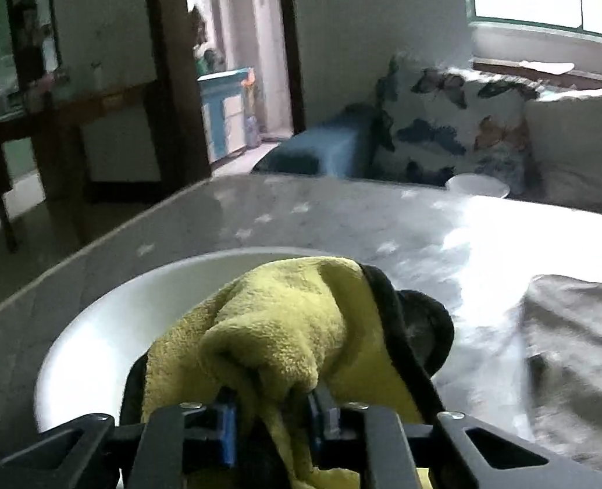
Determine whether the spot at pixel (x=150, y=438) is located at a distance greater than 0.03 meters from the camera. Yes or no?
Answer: yes
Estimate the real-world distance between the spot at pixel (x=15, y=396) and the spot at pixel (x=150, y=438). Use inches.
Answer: 10.3 inches
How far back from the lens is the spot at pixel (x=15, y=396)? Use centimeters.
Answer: 24.9 centimeters
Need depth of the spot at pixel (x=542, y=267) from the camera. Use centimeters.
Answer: 36.3 centimeters
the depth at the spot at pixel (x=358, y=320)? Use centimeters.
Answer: 14.1 centimeters
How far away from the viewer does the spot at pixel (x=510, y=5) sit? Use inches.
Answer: 79.4 inches
